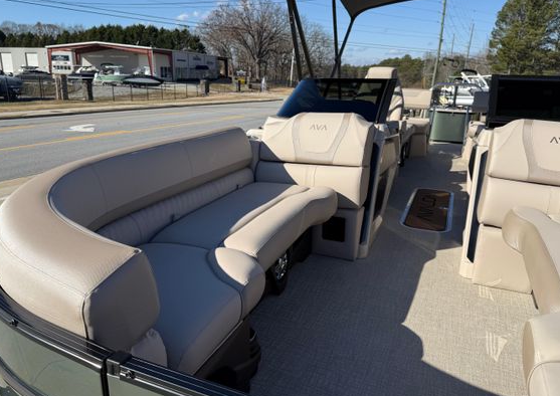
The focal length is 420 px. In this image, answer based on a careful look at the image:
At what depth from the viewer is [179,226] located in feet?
8.37

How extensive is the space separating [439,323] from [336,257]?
1102 millimetres

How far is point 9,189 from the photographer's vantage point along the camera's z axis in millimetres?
5449

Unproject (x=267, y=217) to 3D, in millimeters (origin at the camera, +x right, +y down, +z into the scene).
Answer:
(-75, 121, 2620)

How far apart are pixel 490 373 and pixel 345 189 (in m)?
1.67

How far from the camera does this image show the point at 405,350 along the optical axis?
2.42m

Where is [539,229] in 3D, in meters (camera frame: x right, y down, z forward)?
(1.32, 0.16, 2.18)

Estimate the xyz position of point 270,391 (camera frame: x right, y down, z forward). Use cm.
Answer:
(-4, 95, 208)

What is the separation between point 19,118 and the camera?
47.7 feet

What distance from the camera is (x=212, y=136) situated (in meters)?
3.23

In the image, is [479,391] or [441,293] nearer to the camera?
[479,391]

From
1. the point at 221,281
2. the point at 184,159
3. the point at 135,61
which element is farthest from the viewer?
the point at 135,61

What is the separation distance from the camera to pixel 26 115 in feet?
48.9

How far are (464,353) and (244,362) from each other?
1302 millimetres

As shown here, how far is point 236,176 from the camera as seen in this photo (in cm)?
355

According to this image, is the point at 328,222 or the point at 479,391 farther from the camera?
the point at 328,222

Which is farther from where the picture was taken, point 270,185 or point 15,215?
point 270,185

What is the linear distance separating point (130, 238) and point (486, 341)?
215cm

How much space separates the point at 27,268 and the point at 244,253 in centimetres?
107

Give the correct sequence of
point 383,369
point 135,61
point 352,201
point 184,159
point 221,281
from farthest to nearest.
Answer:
point 135,61 → point 352,201 → point 184,159 → point 383,369 → point 221,281

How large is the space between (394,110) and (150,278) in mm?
7112

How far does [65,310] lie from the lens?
3.68ft

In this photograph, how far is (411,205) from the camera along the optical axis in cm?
530
